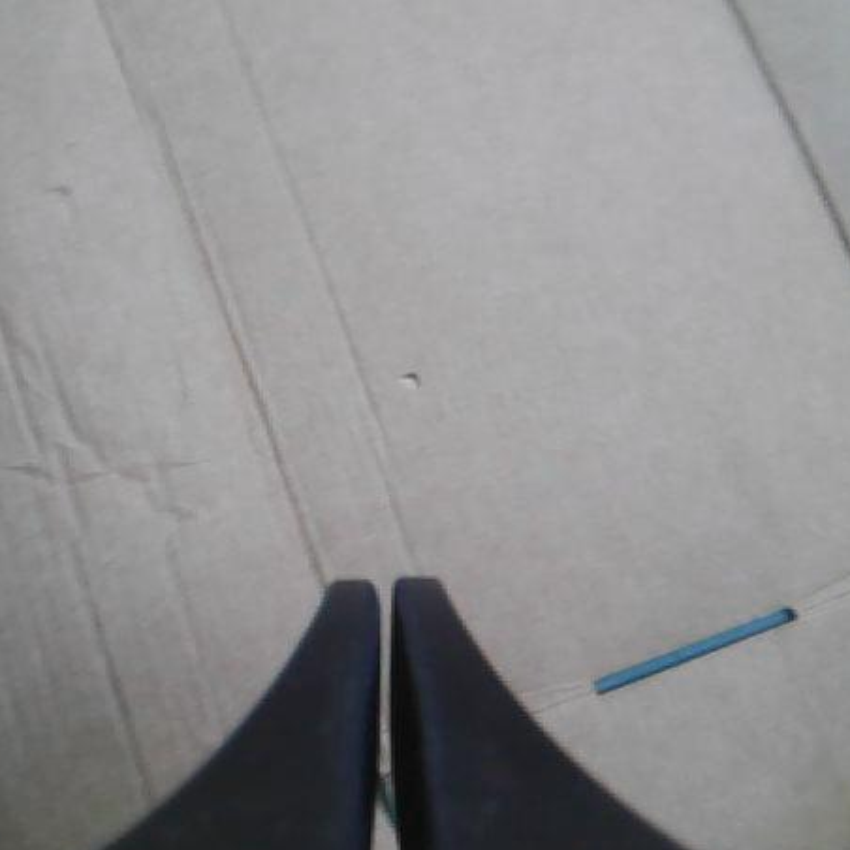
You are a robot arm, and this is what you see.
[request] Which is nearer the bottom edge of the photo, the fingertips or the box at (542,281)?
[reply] the fingertips
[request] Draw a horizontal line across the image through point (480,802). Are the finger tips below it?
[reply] no
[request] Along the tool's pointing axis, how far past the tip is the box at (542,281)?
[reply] 0.162 m
